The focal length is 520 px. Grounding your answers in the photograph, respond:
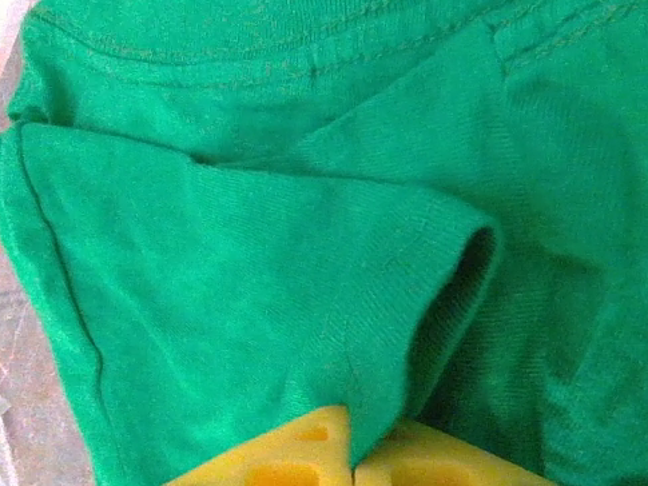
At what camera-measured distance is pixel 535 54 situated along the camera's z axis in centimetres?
7.7

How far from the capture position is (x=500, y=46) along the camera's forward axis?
8.0 centimetres

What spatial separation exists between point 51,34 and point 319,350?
13.5 centimetres

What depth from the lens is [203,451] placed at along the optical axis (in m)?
0.14

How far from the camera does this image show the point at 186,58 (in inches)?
5.11

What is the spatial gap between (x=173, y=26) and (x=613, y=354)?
0.399 ft

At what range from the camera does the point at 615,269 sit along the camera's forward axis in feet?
0.24

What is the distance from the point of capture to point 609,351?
7.5 cm

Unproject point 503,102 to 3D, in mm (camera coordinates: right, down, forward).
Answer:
(29, -22, 81)

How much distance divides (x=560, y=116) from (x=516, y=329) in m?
0.03

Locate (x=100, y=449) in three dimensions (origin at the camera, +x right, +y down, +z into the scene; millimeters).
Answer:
(-70, 65, 170)

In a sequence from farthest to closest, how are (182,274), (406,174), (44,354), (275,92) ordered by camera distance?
(44,354)
(182,274)
(275,92)
(406,174)

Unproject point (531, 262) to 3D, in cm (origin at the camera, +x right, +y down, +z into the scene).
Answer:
(3.3, 0.3, 8.1)

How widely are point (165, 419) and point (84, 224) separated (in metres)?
0.06

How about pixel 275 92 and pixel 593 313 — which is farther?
pixel 275 92

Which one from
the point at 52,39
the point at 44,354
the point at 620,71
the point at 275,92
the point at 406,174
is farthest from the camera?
the point at 44,354

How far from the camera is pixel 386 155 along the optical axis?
9.7 centimetres

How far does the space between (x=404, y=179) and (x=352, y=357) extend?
3.3 centimetres

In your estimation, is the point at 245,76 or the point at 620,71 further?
the point at 245,76

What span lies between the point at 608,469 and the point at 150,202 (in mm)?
120

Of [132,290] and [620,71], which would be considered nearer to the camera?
[620,71]

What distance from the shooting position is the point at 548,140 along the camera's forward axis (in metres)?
0.08

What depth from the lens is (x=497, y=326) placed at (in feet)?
0.28
